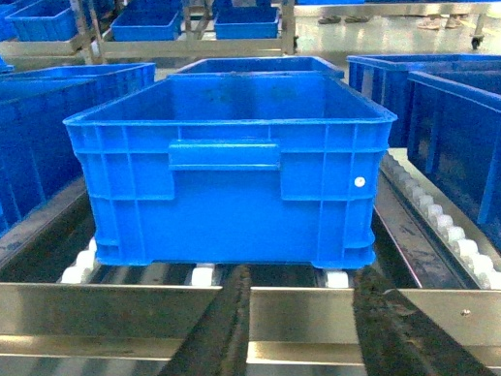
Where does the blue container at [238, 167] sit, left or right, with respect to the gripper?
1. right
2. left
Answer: 2. left
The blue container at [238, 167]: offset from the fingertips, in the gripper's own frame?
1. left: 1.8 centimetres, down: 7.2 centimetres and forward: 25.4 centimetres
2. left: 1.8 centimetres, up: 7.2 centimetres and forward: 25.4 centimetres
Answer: 1. left: 1.8 centimetres, down: 7.2 centimetres and forward: 25.4 centimetres
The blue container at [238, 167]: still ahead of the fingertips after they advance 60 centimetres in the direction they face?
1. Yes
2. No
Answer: 2. No
